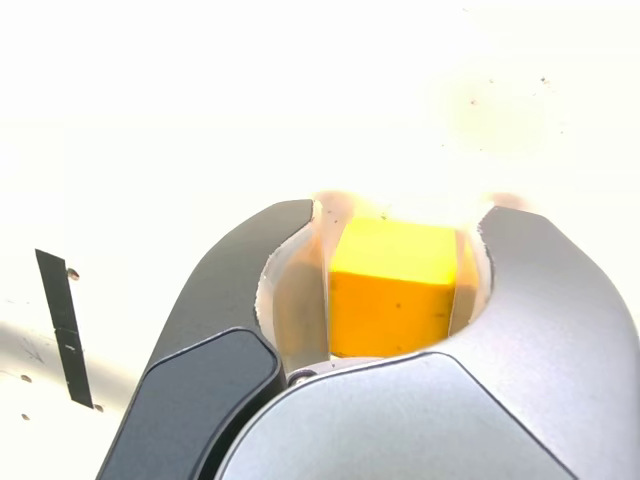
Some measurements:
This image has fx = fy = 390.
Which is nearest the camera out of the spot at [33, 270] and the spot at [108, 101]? The spot at [108, 101].
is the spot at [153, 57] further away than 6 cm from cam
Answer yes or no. Yes.
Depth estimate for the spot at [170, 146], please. Approx. 16.5 cm.
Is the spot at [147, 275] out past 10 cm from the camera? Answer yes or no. Yes.
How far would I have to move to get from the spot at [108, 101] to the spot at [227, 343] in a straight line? Approx. 13.8 cm.
